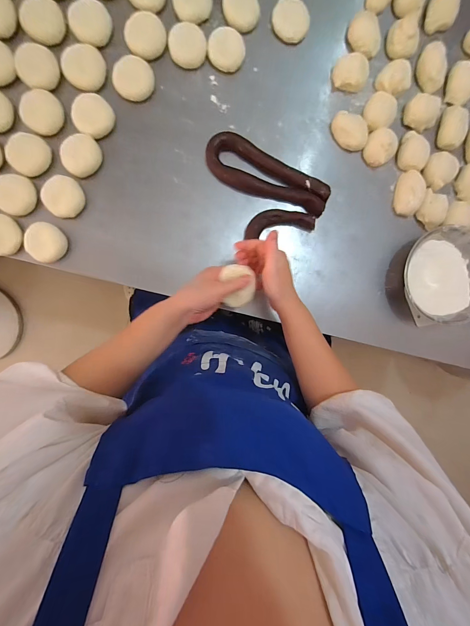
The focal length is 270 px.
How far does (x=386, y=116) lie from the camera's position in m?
0.540

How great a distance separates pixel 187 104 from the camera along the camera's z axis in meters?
0.526

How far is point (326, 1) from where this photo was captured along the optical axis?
1.777ft

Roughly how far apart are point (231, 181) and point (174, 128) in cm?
13.7

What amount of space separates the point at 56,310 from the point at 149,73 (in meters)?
1.072

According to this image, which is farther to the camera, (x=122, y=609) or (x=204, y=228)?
(x=204, y=228)

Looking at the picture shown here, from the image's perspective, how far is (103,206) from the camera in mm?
530

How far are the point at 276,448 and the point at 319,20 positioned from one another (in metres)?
0.754

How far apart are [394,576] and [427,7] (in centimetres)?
90.5

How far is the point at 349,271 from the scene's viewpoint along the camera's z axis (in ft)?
1.843

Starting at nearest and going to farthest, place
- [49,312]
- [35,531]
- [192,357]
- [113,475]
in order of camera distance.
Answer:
1. [35,531]
2. [113,475]
3. [192,357]
4. [49,312]

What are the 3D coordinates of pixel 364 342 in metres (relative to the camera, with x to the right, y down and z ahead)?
(0.275, 0.064, 0.563)

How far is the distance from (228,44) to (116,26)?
19.9 cm

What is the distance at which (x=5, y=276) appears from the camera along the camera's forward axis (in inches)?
47.44

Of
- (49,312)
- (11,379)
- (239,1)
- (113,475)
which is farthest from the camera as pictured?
(49,312)

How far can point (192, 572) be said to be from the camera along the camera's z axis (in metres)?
0.137

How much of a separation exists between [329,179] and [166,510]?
590 mm

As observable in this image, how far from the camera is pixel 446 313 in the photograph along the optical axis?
0.548 m

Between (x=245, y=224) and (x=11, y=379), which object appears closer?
(x=11, y=379)

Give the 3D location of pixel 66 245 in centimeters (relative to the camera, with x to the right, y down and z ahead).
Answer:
(-30.7, -12.1, 51.5)

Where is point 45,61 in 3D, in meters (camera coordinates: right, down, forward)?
(-0.321, -0.424, 0.493)

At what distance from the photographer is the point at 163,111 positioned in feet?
1.709

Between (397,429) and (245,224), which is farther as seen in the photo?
(245,224)
